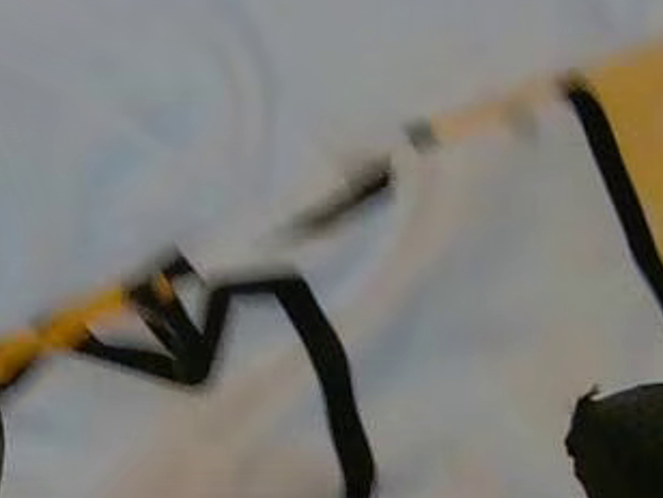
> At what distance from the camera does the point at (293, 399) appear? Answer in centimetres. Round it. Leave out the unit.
16
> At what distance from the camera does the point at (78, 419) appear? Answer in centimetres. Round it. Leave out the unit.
15
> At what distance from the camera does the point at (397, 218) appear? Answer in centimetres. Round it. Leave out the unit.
17
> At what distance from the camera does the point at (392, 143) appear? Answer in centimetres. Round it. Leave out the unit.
19
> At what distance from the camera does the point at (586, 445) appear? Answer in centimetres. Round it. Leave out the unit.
10
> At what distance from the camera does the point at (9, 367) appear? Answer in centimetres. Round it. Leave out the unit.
16
